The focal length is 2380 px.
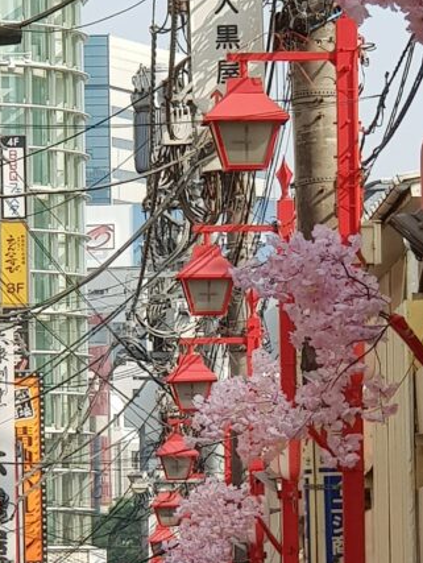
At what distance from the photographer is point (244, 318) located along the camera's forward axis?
142 ft

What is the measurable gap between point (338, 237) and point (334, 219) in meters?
5.65

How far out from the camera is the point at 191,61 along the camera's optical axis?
97.2 ft

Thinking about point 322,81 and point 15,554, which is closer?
point 322,81

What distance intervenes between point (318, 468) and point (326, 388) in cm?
766

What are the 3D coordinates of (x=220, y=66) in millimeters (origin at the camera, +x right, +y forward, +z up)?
(116, 29267, 2618)

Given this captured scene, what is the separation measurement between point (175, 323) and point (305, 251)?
47.0 meters

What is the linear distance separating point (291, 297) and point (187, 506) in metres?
20.8

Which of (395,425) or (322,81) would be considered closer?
(322,81)

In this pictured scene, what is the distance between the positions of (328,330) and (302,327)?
0.18m

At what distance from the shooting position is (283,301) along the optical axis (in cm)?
1444

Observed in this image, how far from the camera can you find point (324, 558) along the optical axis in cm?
2196

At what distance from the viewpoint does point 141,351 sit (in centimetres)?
4629

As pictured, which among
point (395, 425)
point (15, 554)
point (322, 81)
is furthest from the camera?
point (15, 554)

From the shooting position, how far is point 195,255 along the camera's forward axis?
30.0 meters

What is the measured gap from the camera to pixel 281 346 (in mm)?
26210

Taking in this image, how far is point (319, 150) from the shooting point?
2014 cm

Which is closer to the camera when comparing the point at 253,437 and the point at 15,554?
the point at 253,437

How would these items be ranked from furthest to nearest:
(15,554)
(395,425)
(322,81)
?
1. (15,554)
2. (395,425)
3. (322,81)

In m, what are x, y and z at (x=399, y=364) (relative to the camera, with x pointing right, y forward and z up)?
(2.01, 25.35, -0.88)

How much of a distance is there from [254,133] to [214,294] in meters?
7.95

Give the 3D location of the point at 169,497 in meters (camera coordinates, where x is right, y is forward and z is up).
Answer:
(-0.88, 49.67, -4.51)

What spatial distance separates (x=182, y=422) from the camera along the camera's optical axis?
43209 millimetres
